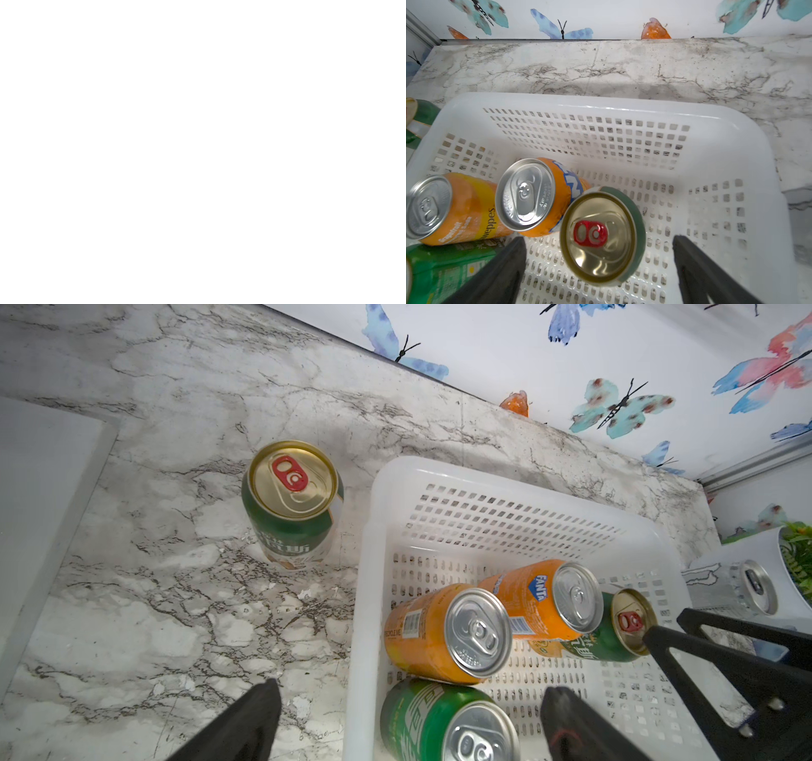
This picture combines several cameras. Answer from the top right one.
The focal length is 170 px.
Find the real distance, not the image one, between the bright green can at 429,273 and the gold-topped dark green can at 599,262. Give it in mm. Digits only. 149
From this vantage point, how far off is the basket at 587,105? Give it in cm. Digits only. 17.2
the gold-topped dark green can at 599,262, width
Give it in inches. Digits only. 2.4
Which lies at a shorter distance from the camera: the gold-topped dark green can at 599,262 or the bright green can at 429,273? gold-topped dark green can
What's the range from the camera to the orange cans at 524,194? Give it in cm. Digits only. 13.6
